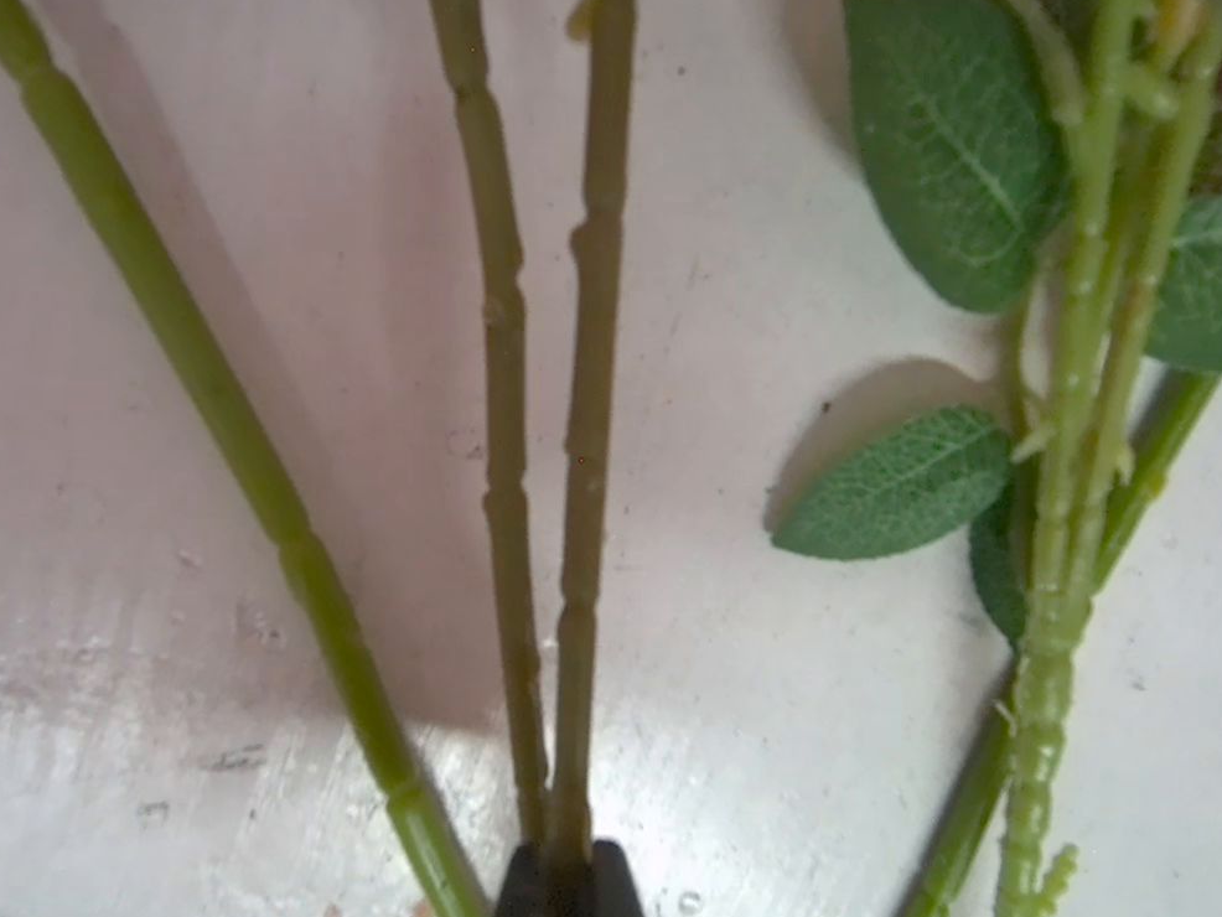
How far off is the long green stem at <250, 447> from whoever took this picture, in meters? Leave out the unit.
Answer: 0.096
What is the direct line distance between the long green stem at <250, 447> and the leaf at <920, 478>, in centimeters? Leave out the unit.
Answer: 8.7
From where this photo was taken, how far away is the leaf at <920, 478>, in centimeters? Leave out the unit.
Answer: 11.3
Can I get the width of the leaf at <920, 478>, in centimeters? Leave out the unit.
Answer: 1.6
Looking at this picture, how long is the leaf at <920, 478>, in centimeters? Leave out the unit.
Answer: 3.3
